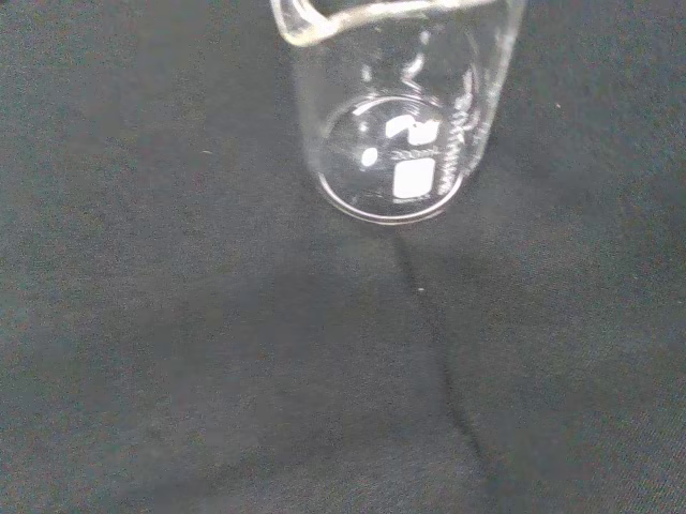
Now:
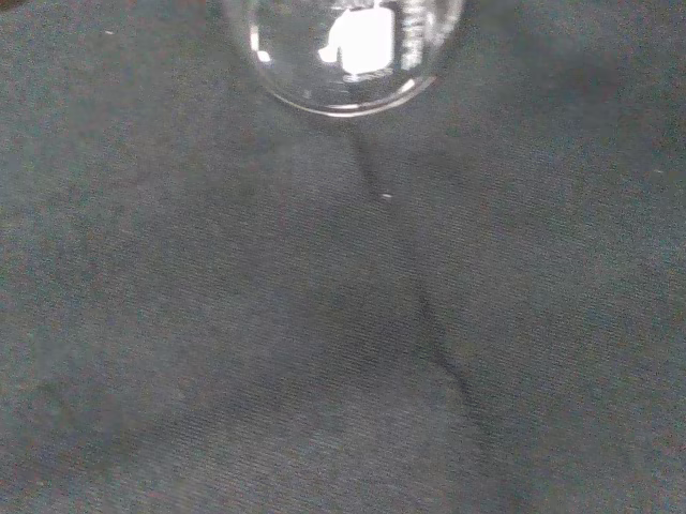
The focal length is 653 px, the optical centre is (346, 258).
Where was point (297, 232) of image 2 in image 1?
[349, 316]
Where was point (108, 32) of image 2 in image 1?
[206, 151]
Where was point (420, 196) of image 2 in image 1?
[446, 291]
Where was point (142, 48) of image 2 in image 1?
[229, 165]
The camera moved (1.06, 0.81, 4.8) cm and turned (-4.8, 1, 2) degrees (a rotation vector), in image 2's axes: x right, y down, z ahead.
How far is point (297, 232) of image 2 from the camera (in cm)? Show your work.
In image 1: (349, 316)
Lens distortion: small
Corrected for the turn = (349, 316) rotated by (4.8, -1, -2) degrees = (339, 261)
Shift in x = 339 - 297 = 42 px
Pixels from centre = 339 - 346 = -7 px
Depth = (focal length * move right - pixels from centre * move ahead) / shift = (653 * 1.06 - (-7) * 4.8) / 42 = (692.18 - (-33.6)) / 42 = 725.78 / 42 = 17.3 cm
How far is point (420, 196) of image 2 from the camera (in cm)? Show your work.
In image 1: (446, 291)
Lens distortion: small
Corrected for the turn = (446, 291) rotated by (4.8, -1, -2) degrees = (434, 233)
Shift in y = 233 - 196 = 37 px
Pixels from centre = 233 - 258 = -25 px
Depth = (focal length * move down - pixels from centre * move ahead) / shift = (653 * 0.81 - (-25) * 4.8) / 37 = (528.93 - (-120)) / 37 = 648.93 / 37 = 17.5 cm
